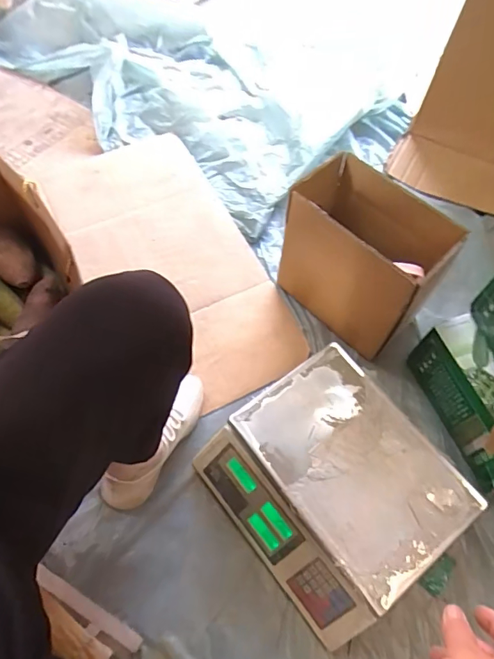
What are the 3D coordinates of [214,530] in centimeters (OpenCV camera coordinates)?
(-5.1, 31.8, 72.5)

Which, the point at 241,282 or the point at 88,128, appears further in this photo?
the point at 88,128

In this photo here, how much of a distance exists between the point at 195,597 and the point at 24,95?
1320 mm

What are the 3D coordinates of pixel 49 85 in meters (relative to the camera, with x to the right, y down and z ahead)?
(-0.565, -0.698, 1.308)

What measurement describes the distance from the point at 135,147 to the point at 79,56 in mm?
372

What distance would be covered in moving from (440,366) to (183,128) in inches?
34.03

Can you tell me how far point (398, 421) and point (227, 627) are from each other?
39.8 cm

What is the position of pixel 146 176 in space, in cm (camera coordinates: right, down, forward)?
(-24.2, -36.9, 110.6)

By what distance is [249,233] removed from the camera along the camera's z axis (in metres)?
1.03

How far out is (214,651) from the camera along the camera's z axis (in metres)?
0.65

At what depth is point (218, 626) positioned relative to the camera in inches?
26.12

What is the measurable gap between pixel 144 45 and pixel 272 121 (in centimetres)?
57.3

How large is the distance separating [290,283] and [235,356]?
0.19 meters

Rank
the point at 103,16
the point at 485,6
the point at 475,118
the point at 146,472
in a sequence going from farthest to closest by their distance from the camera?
the point at 103,16, the point at 475,118, the point at 485,6, the point at 146,472

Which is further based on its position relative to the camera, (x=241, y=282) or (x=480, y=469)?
(x=241, y=282)

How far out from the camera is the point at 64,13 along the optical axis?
1.38 meters

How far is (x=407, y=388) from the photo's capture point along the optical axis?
877 mm

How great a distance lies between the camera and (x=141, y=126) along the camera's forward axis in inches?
46.82

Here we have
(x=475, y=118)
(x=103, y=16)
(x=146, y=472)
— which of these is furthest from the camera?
(x=103, y=16)

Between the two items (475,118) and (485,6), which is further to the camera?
(475,118)

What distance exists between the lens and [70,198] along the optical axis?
108.4 cm

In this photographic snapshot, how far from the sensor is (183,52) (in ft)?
4.81

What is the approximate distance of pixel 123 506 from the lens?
72.3cm
